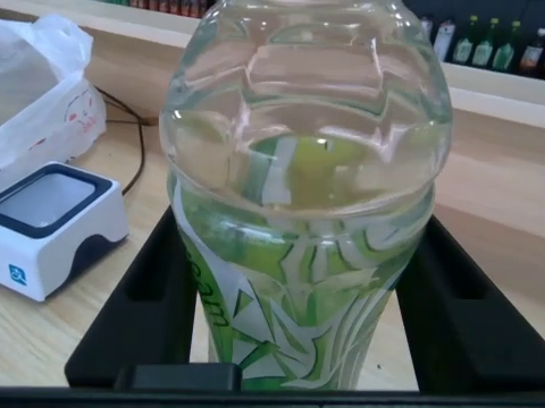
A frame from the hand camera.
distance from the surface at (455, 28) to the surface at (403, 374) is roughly 1.755 m
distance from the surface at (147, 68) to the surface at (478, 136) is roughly 0.568 m
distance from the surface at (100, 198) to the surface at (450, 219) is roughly 0.408 m
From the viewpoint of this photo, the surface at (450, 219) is 0.477 m away.
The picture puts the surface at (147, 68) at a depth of 0.696 m.
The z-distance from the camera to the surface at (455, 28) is 1.631 m.
